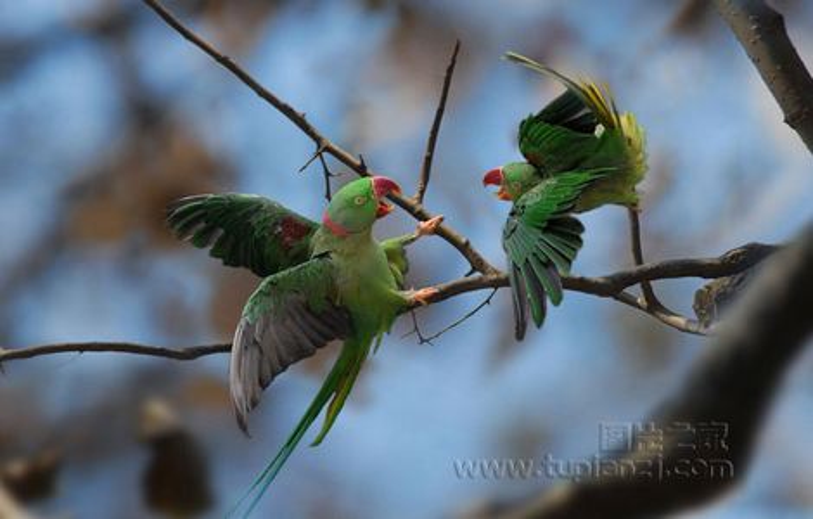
Seen from the camera, the flying green parrot at pixel (563, 187) lies at a depth of 1.20 m.
The longest measurement of the thin twig at pixel (436, 128) is around 0.13 m.
The thin twig at pixel (436, 128) lies at roughly 1.24 m from the camera.
Straight-line distance, the flying green parrot at pixel (563, 187) to the thin twig at pixel (436, 128): 0.11 m.
